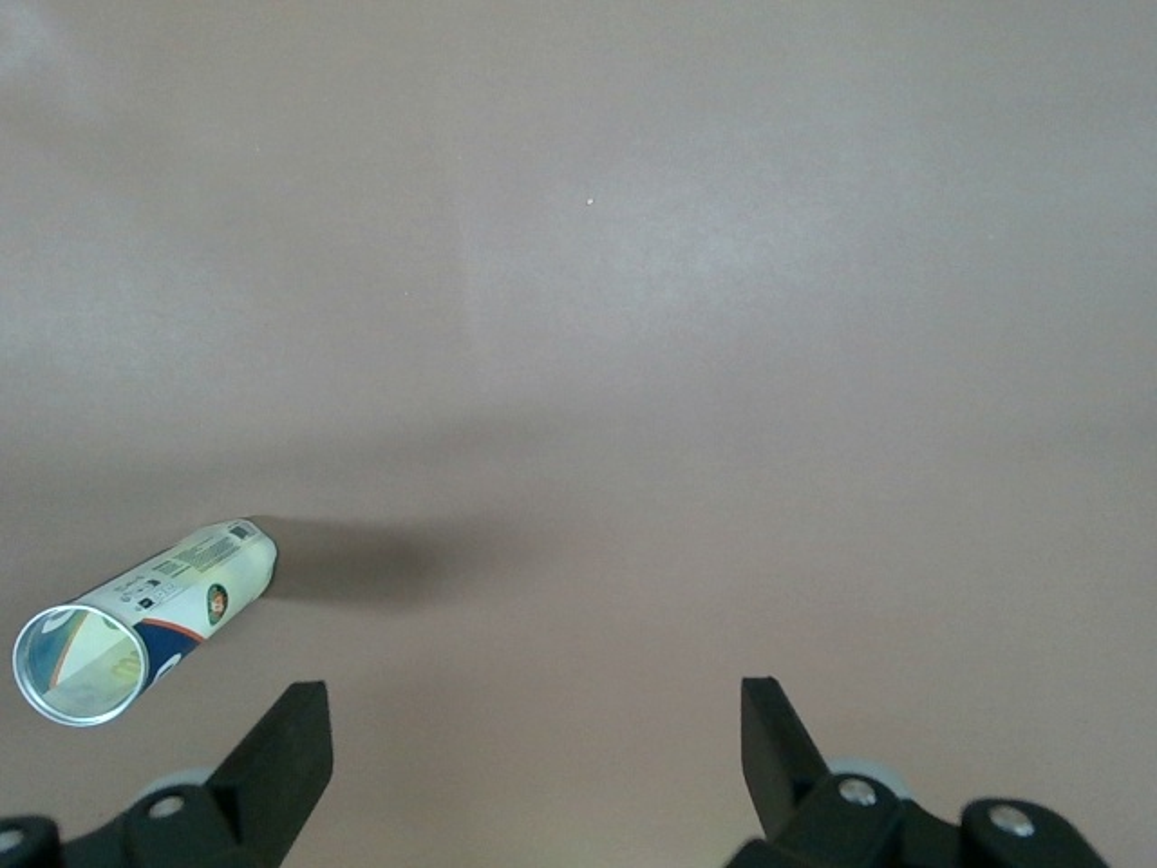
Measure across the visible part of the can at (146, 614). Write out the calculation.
Real span: about 6.7 cm
Edges: (125, 574), (173, 666)
Span in the image = sqrt((173 - 125)^2 + (666 - 574)^2) = 104 px
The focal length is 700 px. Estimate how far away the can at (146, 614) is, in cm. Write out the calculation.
Depth = focal length * real span / span in the image = 700 * 6.7 / 104 = 45.1 cm
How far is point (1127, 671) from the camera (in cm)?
64.2
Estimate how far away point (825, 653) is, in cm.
63.5
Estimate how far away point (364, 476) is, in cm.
60.4
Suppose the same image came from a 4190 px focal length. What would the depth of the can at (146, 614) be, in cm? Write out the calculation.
Depth = focal length * real span / span in the image = 4190 * 6.7 / 104 = 269.9 cm
